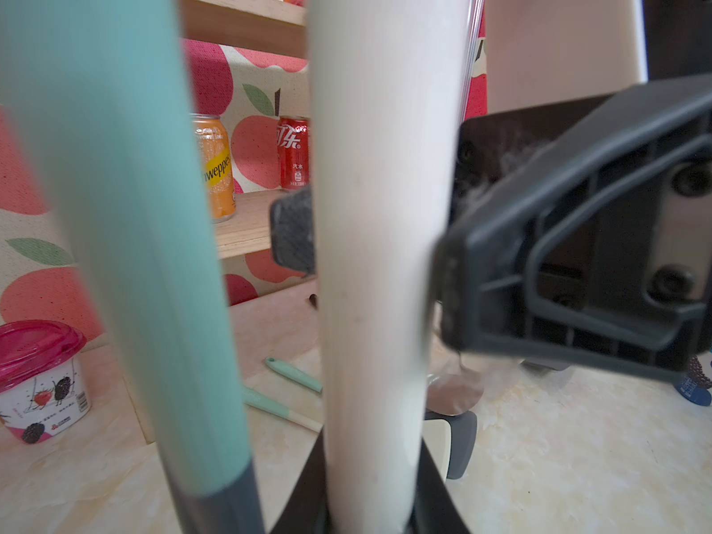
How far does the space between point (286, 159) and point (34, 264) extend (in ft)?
1.253

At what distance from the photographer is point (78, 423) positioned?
0.384 metres

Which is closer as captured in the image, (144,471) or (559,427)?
(144,471)

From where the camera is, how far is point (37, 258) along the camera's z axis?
0.442 m

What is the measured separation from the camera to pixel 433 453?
0.318 meters

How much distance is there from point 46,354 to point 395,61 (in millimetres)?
465

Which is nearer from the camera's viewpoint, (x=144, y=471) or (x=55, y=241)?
(x=144, y=471)

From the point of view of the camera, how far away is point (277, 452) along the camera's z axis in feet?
1.178

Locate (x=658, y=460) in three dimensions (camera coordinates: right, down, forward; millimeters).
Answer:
(378, 226, 360)

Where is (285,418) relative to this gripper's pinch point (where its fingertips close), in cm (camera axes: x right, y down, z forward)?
(-9.5, 13.5, 29.9)

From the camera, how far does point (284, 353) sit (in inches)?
19.68

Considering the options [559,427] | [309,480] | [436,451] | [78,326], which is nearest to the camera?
[309,480]

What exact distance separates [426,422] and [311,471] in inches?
12.69

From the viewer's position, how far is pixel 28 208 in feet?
1.377

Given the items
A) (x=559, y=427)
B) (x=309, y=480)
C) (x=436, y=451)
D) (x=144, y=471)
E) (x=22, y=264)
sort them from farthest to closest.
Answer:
1. (x=22, y=264)
2. (x=559, y=427)
3. (x=144, y=471)
4. (x=436, y=451)
5. (x=309, y=480)

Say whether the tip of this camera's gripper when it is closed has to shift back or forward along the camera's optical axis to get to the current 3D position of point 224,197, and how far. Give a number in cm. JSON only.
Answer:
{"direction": "forward", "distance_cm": 27.9}

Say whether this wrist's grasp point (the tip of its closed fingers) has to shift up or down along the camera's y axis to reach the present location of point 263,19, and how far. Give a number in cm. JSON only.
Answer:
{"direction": "up", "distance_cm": 27.2}

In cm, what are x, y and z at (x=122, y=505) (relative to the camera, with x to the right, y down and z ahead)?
(-23.1, 22.1, 31.0)

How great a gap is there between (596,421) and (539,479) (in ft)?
0.467

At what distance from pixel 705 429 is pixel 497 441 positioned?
309 millimetres

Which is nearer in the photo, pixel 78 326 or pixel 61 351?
pixel 61 351

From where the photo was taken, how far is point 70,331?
361 millimetres

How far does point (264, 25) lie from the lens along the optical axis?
311mm

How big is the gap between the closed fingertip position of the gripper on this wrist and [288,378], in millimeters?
387

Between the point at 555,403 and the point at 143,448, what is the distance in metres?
0.540

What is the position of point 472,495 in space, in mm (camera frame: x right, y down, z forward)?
(127, 232, 322)

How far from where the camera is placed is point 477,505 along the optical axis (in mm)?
316
